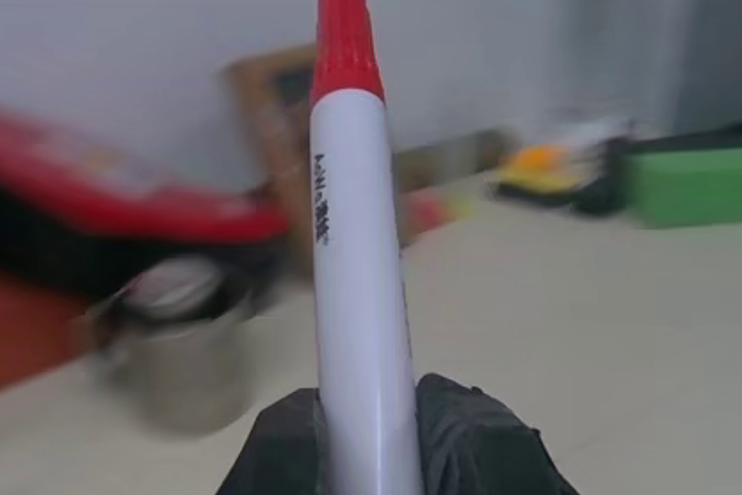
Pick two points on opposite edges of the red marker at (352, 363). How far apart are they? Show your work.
Real span ≈ 1.3 cm
Edge pixels: (319, 365), (412, 360)
Span in the image = √((412 - 319)² + (365 - 360)²) = 93 px
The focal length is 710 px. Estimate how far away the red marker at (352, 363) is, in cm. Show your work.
Depth = focal length · real span / span in the image = 710 · 1.3 / 93 = 9.9 cm
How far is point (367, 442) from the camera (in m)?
0.091
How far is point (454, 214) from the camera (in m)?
0.639
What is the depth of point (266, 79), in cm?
50.1
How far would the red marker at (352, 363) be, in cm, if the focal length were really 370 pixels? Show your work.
Depth = focal length · real span / span in the image = 370 · 1.3 / 93 = 5.2 cm
